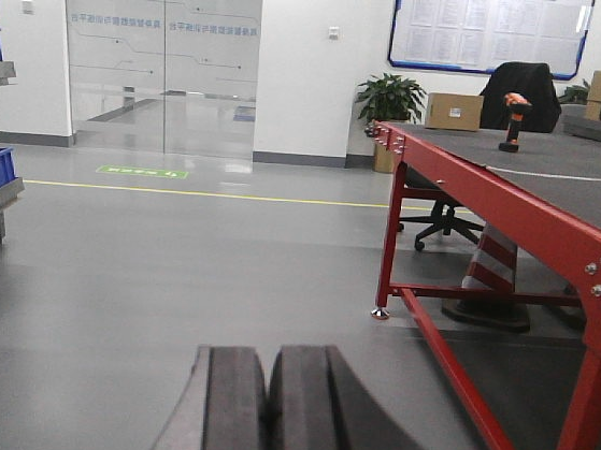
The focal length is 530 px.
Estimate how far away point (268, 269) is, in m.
2.638
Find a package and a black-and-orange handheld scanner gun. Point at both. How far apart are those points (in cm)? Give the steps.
Package: at (451, 112), depth ~ 229.3 cm
Black-and-orange handheld scanner gun: at (519, 106), depth ~ 168.9 cm
Difference in the image plane ~ 13.0 cm
Depth difference = 229.3 - 168.9 = 60.4 cm
Distance = sqrt(difference in the image plane**2 + depth difference**2) = sqrt(13.0**2 + 60.4**2) = 61.8 cm
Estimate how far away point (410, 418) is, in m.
1.607
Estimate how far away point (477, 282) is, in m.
2.287
